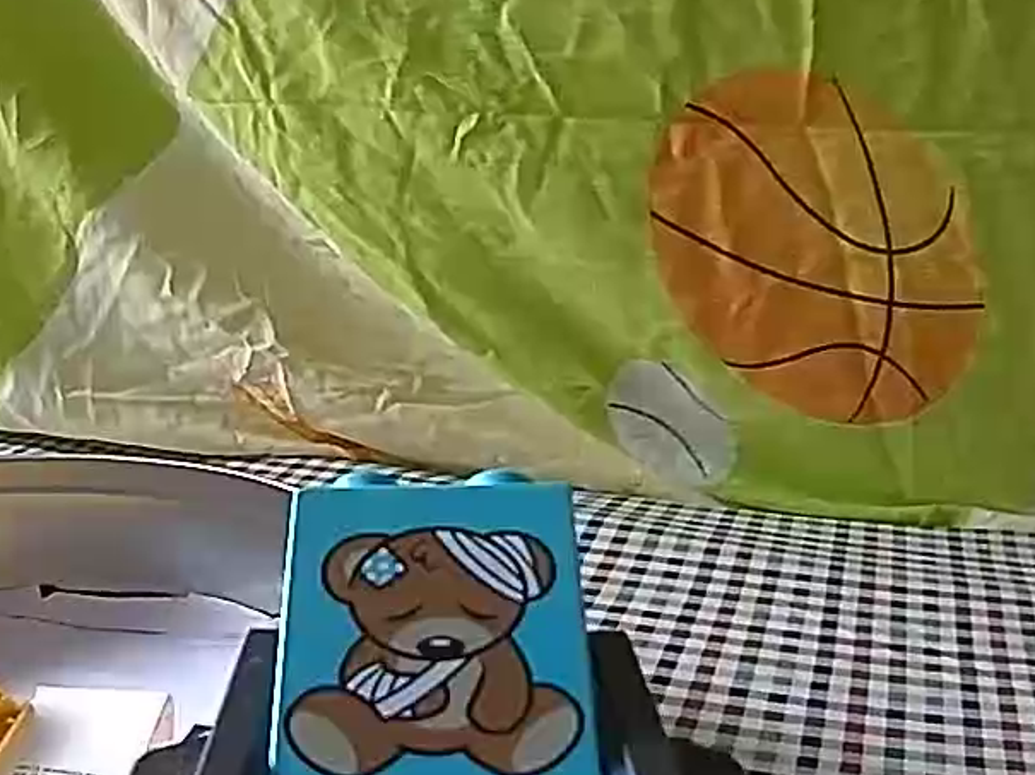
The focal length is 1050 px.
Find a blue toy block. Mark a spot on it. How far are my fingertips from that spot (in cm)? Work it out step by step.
Where the fingertips would meet: at (436, 680), depth ~ 12.9 cm
Blue toy block: at (430, 666), depth ~ 10.2 cm
Ahead = object depth - fingertip depth = 10.2 - 12.9 = -2.7 cm
Right of the fingertips ~ -0.1 cm
Down from the fingertips ~ -0.9 cm
Straight-line distance = sqrt(ahead**2 + right**2 + down**2) = sqrt((-2.7)**2 + (-0.1)**2 + (-0.9)**2) = 2.8 cm
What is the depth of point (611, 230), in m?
0.462
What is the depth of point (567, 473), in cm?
53.0
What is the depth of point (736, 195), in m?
0.442
